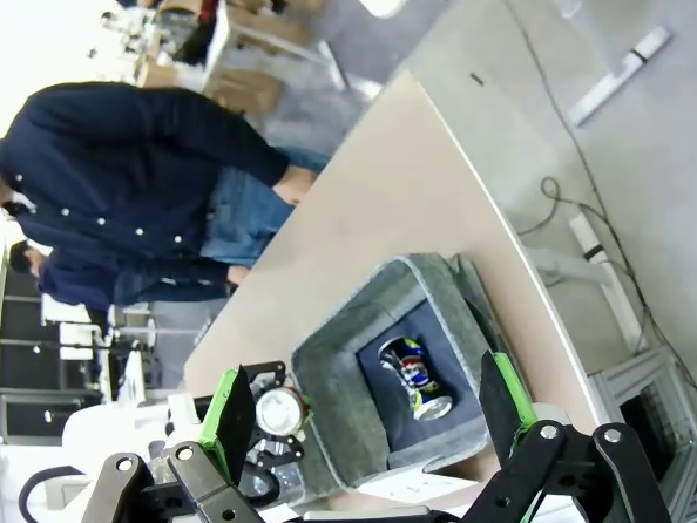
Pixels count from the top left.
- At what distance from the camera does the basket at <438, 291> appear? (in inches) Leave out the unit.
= 16.6
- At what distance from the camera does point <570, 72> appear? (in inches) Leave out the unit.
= 48.0
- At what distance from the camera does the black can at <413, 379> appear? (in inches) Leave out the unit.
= 20.0
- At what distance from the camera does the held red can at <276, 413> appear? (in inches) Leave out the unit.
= 17.8
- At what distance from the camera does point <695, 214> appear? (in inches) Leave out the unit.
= 34.5
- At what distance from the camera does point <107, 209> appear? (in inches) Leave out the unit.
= 32.1
